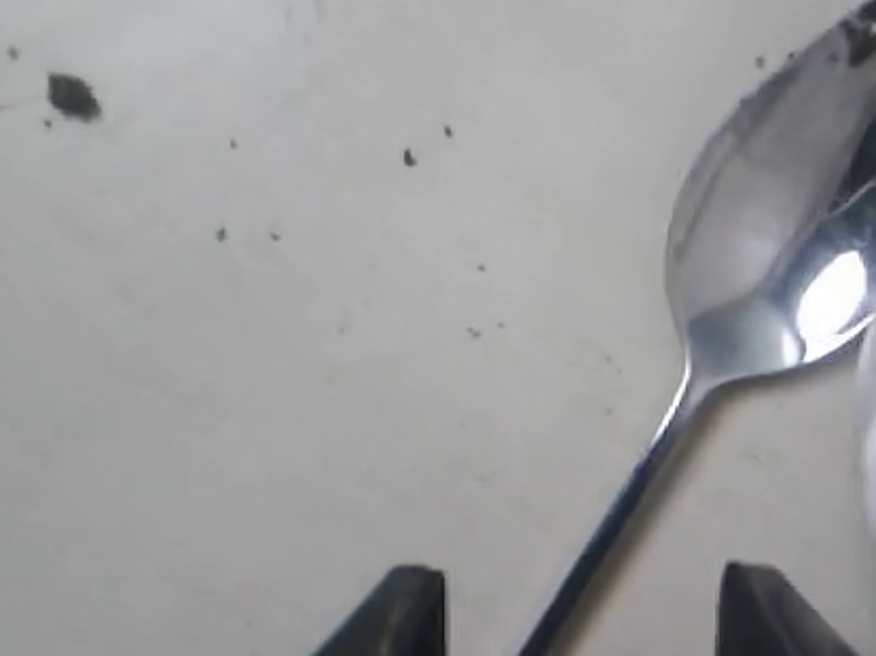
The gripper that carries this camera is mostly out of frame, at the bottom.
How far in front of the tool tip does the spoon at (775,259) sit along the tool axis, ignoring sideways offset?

I'd say 6.2 centimetres.

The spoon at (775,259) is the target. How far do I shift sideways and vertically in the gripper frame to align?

You'd move 3.1 centimetres to the right and 2.9 centimetres up.

